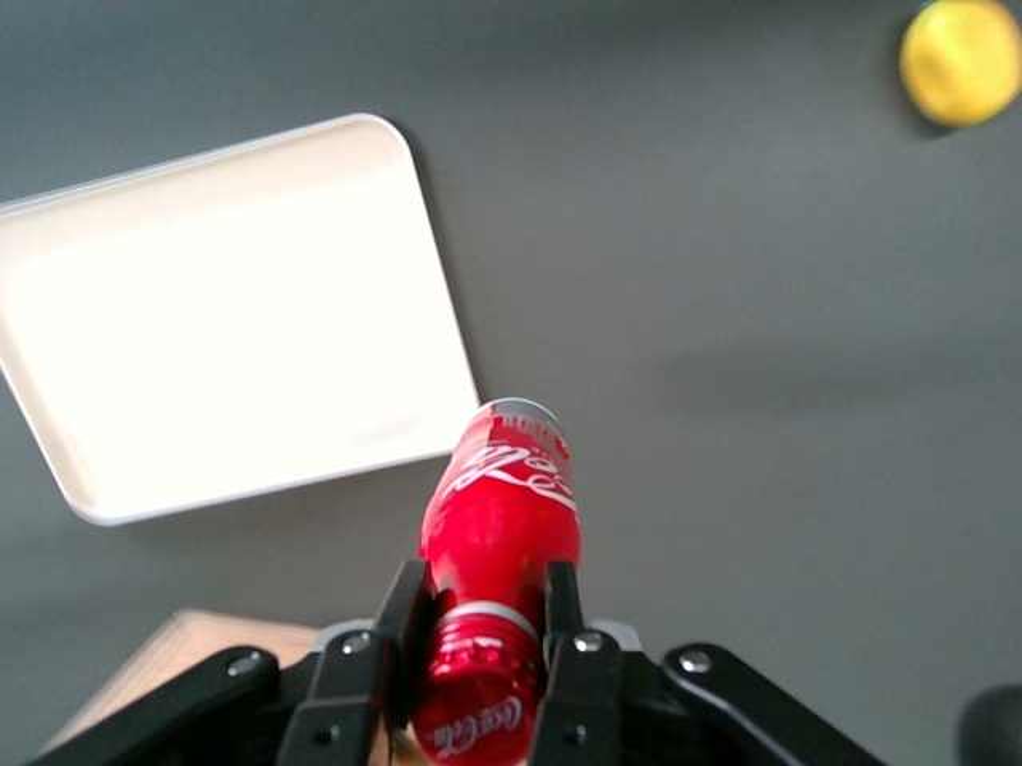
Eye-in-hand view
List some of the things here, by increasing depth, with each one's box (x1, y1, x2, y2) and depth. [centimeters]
yellow round object: [901, 0, 1022, 128]; 38.5 cm
white tray: [0, 115, 479, 525]; 46.7 cm
light wooden board: [50, 610, 430, 766]; 54.8 cm

